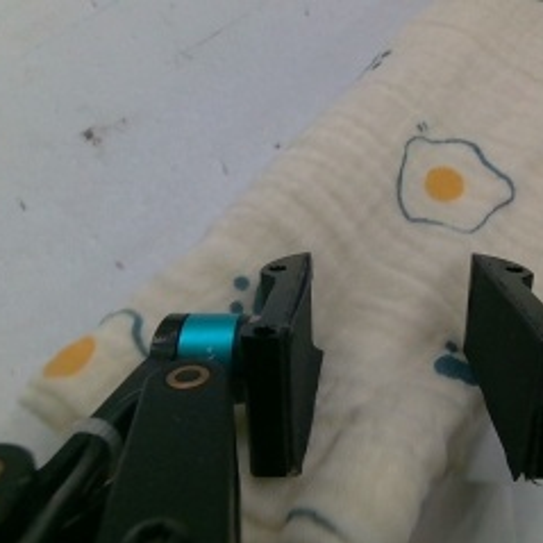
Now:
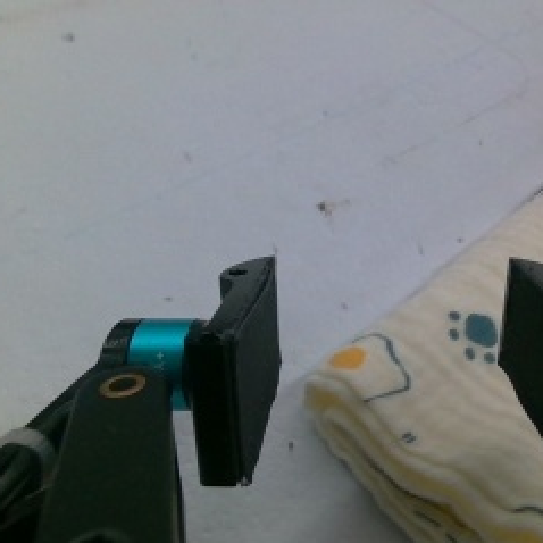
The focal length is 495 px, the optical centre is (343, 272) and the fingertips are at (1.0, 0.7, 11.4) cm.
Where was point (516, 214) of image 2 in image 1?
[337, 104]
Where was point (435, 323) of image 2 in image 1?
[210, 296]
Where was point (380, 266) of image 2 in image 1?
[169, 203]
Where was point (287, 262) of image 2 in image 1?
[38, 219]
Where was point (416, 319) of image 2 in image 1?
[185, 288]
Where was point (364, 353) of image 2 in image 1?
[95, 346]
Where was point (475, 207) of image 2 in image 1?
[298, 103]
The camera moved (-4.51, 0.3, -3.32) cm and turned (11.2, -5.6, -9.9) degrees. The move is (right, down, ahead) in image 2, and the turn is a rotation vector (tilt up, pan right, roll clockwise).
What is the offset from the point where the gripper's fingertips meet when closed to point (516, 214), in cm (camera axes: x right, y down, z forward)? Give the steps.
Match in image 1: (337, 104)
Lens distortion: small
Without the rotation = (337, 104) rotated by (-11.2, 5.6, 9.9) degrees = (404, 211)
Disparity in x = 404 - 516 = -112 px
Pixels from centre = 404 - 343 = 61 px
Depth = (focal length · move right - pixels from centre · move ahead) / disparity = (495 · (-4.51) - 61 · (-3.32)) / (-112) = (-2232.45 - (-202.52)) / (-112) = -2029.93 / (-112) = 18.1 cm
Right of the camera = (x - centre x) · depth / focal length = (516 - 343) · 18.1 / 495 = 6.3 cm
Down from the camera = (y - centre y) · depth / focal length = (214 - 272) · 18.1 / 495 = -2.1 cm
From the fingertips = (right, down, depth) - fingertips = (6.3, -2.1, 18.1) - (1.0, 0.7, 11.4) = (5.3, -2.8, 6.7) cm
Between the fingers? no
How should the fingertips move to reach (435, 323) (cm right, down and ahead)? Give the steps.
Match in image 1: (210, 296)
Lens distortion: small
Without the rotation = (210, 296) rotated by (-11.2, 5.6, 9.9) degrees = (248, 374)
Disparity in x = 248 - 435 = -187 px
Pixels from centre = 248 - 343 = -95 px
Depth = (focal length · move right - pixels from centre · move ahead) / disparity = (495 · (-4.51) - (-95) · (-3.32)) / (-187) = (-2232.45 - 315.4) / (-187) = -2547.85 / (-187) = 13.6 cm
Right of the camera = (x - centre x) · depth / focal length = (435 - 343) · 13.6 / 495 = 2.5 cm
Down from the camera = (y - centre y) · depth / focal length = (323 - 272) · 13.6 / 495 = 1.4 cm
From the fingertips = (right, down, depth) - fingertips = (2.5, 1.4, 13.6) - (1.0, 0.7, 11.4) = (1.5, 0.7, 2.2) cm
Between the fingers? no
